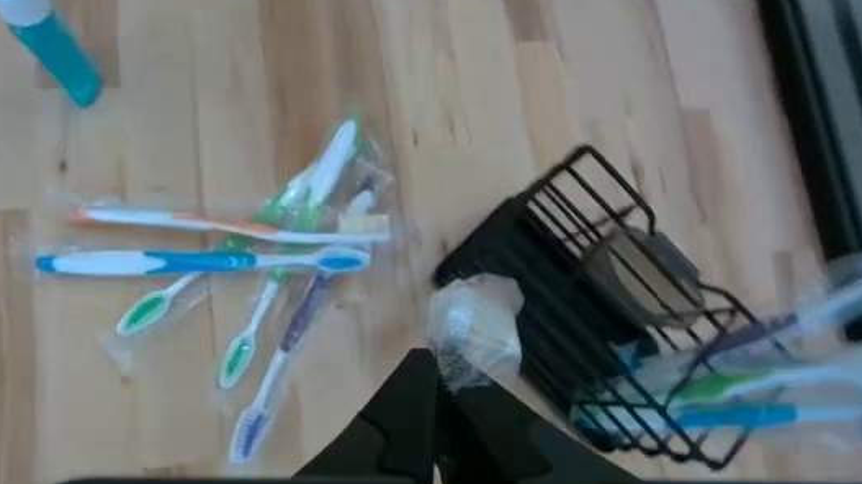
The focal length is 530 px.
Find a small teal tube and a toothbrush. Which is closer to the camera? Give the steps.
Small teal tube: pixel (46, 38), depth ~ 25.8 cm
Toothbrush: pixel (334, 259), depth ~ 30.0 cm
Comparison: 25.8 < 30.0
Closer to the camera: small teal tube
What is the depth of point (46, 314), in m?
0.29
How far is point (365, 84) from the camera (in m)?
0.35
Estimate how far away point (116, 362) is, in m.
0.29
